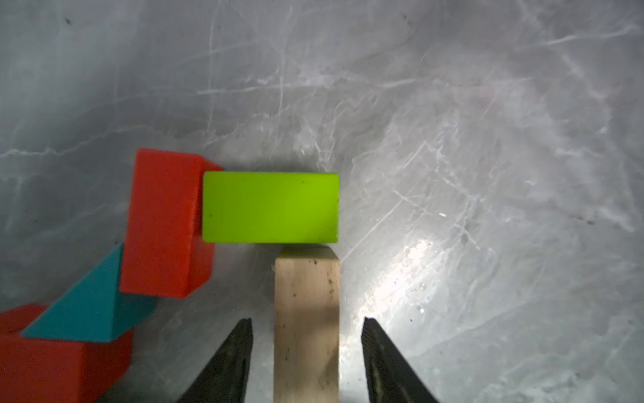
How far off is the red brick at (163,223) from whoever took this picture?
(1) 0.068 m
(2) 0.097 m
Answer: 2
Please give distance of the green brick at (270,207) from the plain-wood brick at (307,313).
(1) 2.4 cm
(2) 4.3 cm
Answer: 2
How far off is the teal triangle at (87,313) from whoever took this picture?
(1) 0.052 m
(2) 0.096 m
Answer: 2
